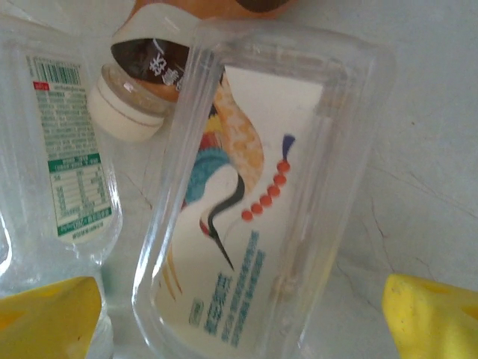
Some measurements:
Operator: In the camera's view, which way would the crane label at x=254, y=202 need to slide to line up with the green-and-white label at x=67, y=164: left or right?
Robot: left
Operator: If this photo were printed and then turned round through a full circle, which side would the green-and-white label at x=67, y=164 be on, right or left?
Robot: left
